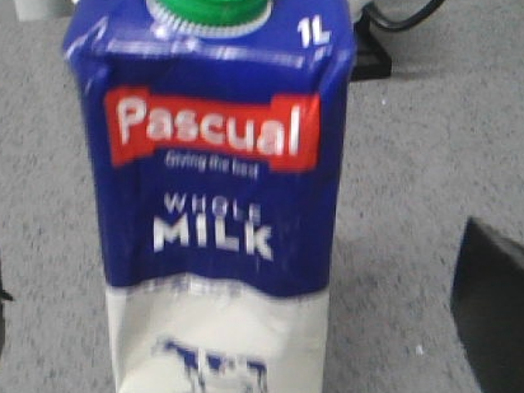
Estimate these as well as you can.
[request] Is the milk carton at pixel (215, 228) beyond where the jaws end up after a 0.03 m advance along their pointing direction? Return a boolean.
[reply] True
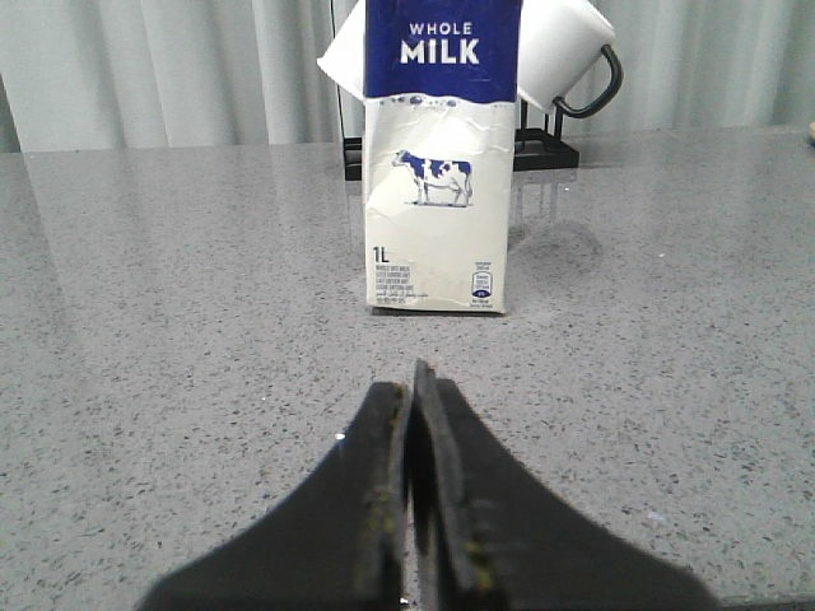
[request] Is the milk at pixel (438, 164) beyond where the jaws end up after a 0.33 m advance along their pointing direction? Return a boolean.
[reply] False
